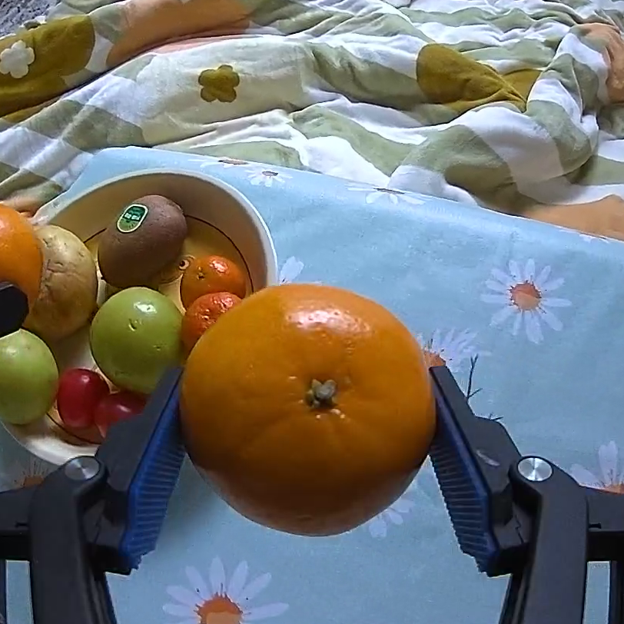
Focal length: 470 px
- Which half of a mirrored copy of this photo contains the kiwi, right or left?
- right
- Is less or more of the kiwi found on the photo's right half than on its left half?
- less
